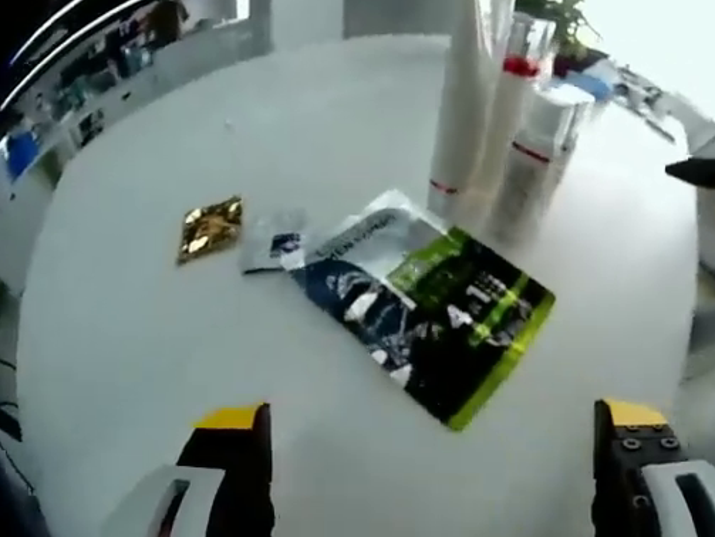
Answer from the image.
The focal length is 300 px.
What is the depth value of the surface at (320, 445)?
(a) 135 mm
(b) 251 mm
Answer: a
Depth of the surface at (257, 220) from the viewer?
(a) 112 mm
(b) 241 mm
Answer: b
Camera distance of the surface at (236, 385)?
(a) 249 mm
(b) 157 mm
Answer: b
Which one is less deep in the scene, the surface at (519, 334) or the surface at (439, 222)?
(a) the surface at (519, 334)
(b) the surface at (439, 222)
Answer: a
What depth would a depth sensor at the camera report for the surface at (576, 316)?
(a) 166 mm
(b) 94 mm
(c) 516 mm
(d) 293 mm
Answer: a
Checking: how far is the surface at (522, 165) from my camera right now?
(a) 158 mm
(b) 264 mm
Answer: a
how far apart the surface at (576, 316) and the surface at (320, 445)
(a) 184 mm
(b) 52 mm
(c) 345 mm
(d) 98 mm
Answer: a
